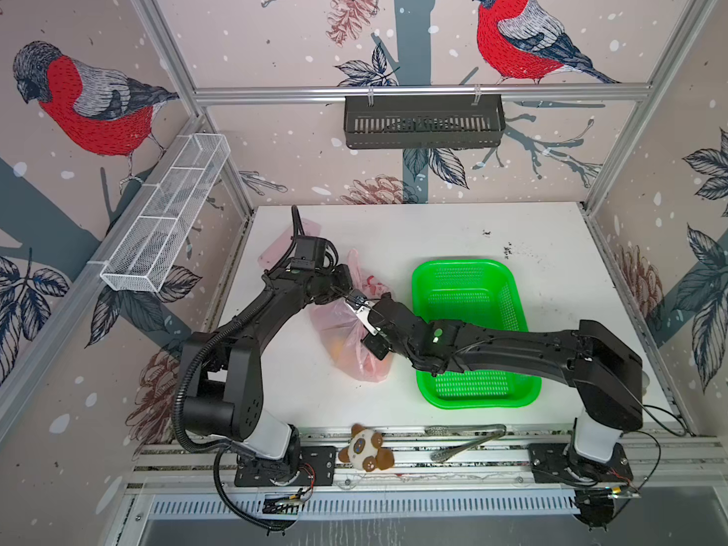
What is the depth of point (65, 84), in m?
0.63
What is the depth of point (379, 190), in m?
1.26
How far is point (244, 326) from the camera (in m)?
0.50
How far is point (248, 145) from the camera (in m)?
1.11
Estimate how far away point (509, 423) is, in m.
0.81
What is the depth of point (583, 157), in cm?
114.7
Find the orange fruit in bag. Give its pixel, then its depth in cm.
(336, 350), 85.9 cm
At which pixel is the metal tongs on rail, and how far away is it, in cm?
(442, 430), 80.4 cm
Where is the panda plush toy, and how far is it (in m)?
(365, 450), 0.738 m
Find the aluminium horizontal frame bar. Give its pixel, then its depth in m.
(364, 91), 0.940 m
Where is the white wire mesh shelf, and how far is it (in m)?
(142, 261), 0.714 m
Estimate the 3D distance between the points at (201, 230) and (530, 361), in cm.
94.2
